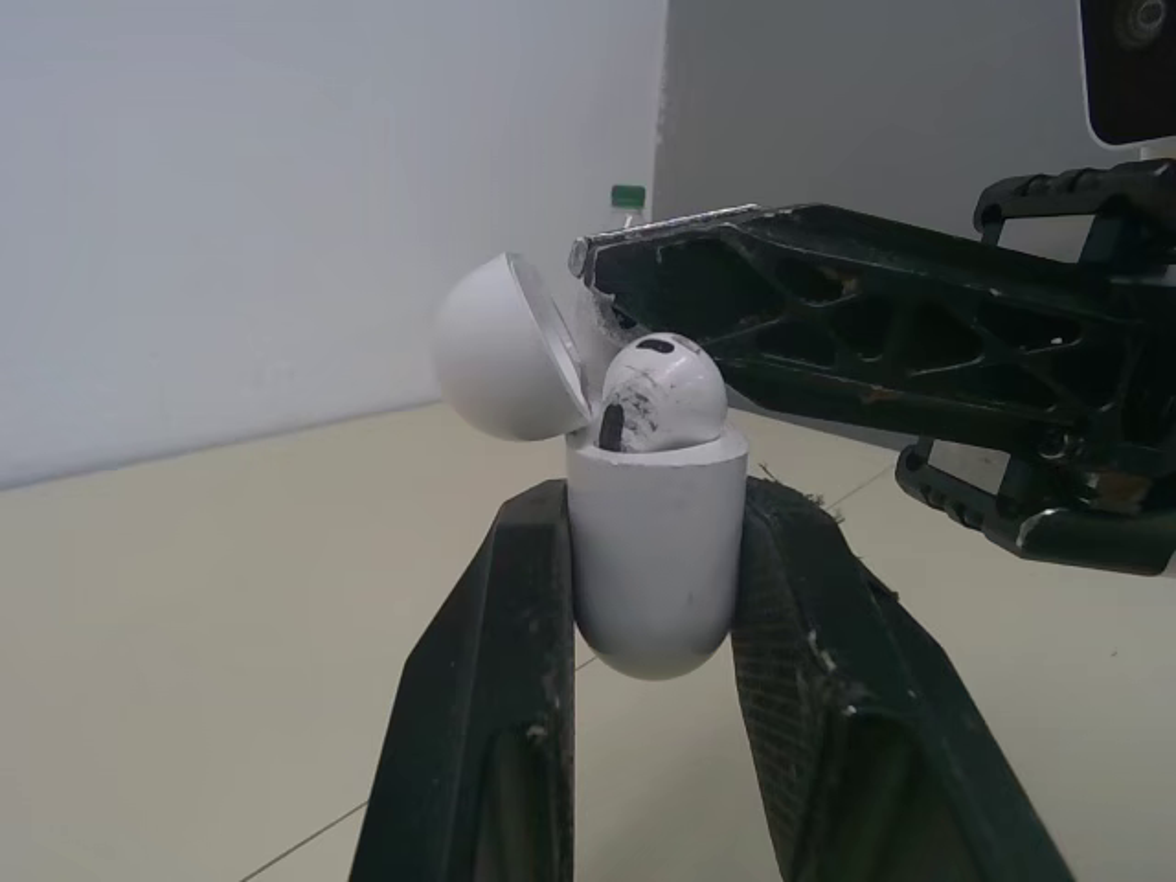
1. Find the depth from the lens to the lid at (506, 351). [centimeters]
It's about 7.6 centimeters away.
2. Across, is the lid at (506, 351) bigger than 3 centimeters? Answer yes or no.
no
